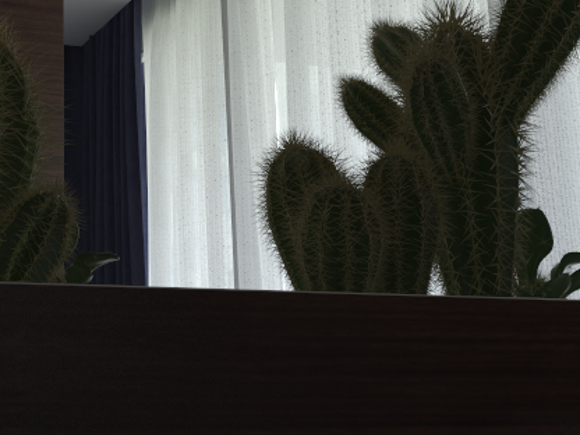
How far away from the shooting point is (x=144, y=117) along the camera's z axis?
5170 mm

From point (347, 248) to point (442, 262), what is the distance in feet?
0.24

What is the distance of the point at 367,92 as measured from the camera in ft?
2.68

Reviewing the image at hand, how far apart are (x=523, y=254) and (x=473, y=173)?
0.06m

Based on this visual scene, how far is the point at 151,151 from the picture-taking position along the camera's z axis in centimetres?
459

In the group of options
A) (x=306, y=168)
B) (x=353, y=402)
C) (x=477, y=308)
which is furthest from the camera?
(x=306, y=168)

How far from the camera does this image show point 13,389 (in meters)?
0.55

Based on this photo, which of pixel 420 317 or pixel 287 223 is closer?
pixel 420 317

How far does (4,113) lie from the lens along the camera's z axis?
0.62 metres

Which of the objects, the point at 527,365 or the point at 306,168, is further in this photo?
the point at 306,168

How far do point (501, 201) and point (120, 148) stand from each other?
4.03m

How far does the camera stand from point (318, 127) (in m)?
3.62

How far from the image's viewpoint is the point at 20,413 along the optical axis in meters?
0.55

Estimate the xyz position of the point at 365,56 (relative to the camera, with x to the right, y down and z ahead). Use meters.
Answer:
(0.20, -0.44, 3.36)

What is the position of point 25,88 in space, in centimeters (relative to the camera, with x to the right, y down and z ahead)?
(-15, -7, 67)

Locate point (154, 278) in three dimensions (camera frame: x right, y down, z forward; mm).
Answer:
(-497, 222, 4526)

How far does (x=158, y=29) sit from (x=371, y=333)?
4.12 meters

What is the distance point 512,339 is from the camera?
686 millimetres

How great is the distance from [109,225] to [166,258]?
1.26 feet

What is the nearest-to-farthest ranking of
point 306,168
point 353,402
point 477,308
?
1. point 353,402
2. point 477,308
3. point 306,168

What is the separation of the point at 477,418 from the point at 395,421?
49mm

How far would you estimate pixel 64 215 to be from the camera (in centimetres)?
63

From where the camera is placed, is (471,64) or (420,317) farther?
(471,64)
